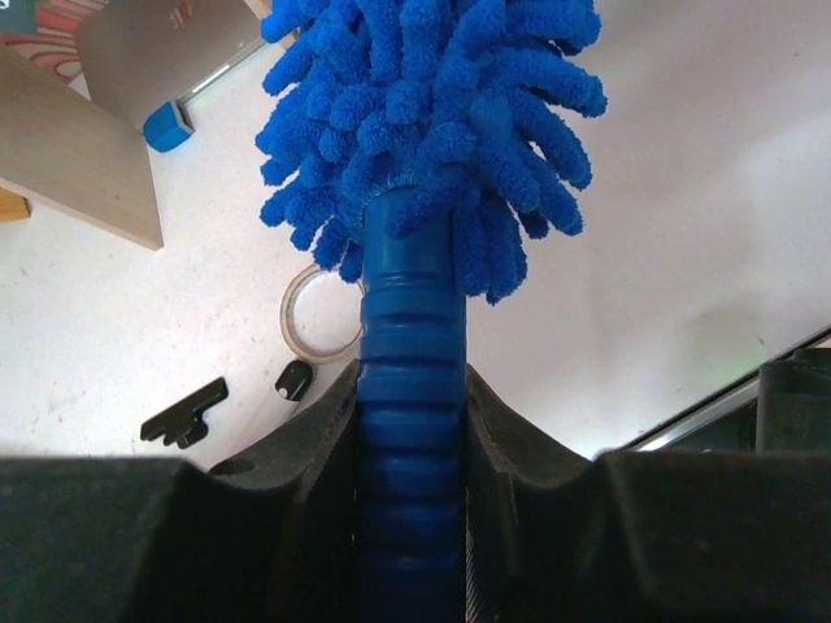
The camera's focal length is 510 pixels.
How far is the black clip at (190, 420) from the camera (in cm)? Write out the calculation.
Physical size: about 4.2 cm
Edges: (179, 402), (201, 439)
Size in pixels = sqrt((201 - 179)^2 + (439 - 402)^2) = 43 px
Depth = focal length * physical size / size in pixels = 510 * 4.2 / 43 = 49.8 cm
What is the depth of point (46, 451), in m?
0.533
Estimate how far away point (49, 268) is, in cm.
58.9
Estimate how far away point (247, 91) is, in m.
0.549
